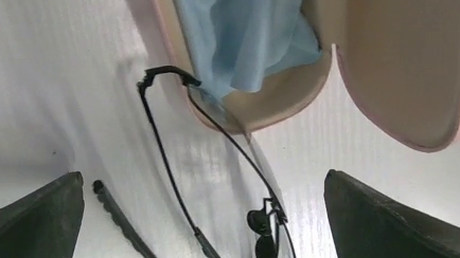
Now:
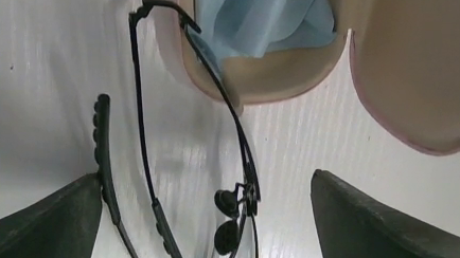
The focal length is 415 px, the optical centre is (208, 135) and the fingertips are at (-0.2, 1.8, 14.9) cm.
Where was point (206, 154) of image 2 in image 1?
[231, 176]
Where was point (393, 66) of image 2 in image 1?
[378, 75]
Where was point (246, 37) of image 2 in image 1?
[242, 77]
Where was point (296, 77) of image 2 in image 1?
[295, 94]
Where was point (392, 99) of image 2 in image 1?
[384, 105]
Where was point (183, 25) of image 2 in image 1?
[186, 84]
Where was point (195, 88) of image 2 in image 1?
[204, 126]
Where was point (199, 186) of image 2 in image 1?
[231, 204]
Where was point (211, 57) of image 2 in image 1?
[214, 101]
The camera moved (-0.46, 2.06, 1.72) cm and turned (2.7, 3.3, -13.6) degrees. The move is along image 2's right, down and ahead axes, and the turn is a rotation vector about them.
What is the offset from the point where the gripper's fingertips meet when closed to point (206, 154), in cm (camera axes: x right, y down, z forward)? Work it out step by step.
Same point in image 1: (231, 176)
Lens distortion: small
Corrected for the turn = (231, 176) rotated by (-2.7, -3.3, 13.6) degrees = (195, 197)
Disparity in y = 197 - 154 = 43 px
Pixels from centre = 197 - 135 = 62 px
Depth = (focal length * move down - pixels from centre * move ahead) / disparity = (415 * 2.06 - 62 * 1.72) / 43 = (854.9 - 106.64) / 43 = 748.26 / 43 = 17.4 cm
Right of the camera = (x - centre x) * depth / focal length = (206 - 208) * 17.4 / 415 = -0.1 cm
Down from the camera = (y - centre y) * depth / focal length = (154 - 135) * 17.4 / 415 = 0.8 cm
From the fingertips = (right, down, depth) - fingertips = (-0.1, 0.8, 17.4) - (-0.2, 1.8, 14.9) = (0.1, -1.0, 2.5) cm
Would closing now pinch that exact spot? no
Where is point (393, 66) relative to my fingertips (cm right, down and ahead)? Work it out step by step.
Same point in image 1: (378, 75)
Lens distortion: small
Corrected for the turn = (378, 75) rotated by (-2.7, -3.3, 13.6) degrees = (357, 133)
Disparity in y = 133 - 66 = 67 px
Pixels from centre = 133 - 135 = -2 px
Depth = (focal length * move down - pixels from centre * move ahead) / disparity = (415 * 2.06 - (-2) * 1.72) / 67 = (854.9 - (-3.44)) / 67 = 858.34 / 67 = 12.8 cm
Right of the camera = (x - centre x) * depth / focal length = (393 - 208) * 12.8 / 415 = 5.7 cm
Down from the camera = (y - centre y) * depth / focal length = (66 - 135) * 12.8 / 415 = -2.1 cm
From the fingertips = (right, down, depth) - fingertips = (5.7, -2.1, 12.8) - (-0.2, 1.8, 14.9) = (5.9, -3.9, -2.1) cm
Would closing now pinch that exact spot? no
